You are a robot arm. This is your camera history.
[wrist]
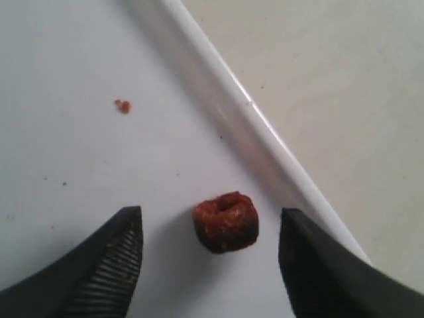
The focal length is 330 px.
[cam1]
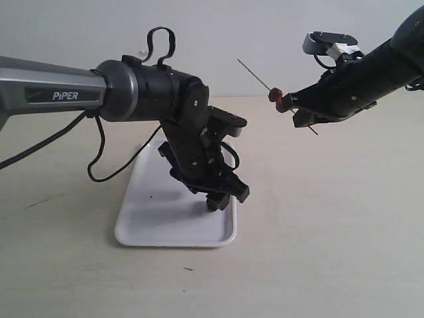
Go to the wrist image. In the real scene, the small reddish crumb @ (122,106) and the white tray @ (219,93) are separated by 1.6 inches, point to point.
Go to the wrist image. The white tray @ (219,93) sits 5.5 inches from the camera.
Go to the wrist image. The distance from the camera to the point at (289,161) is 5.6 inches.
